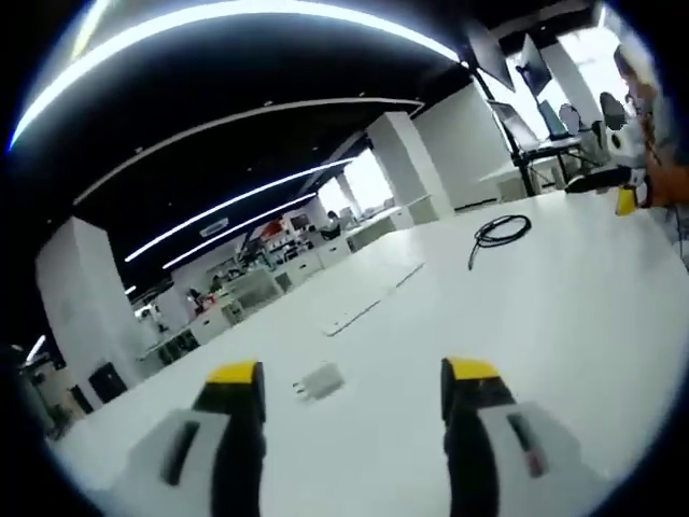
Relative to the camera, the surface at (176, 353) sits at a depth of 6.6 feet.
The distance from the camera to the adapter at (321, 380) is 0.8 feet.
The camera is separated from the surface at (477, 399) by 0.2 feet.
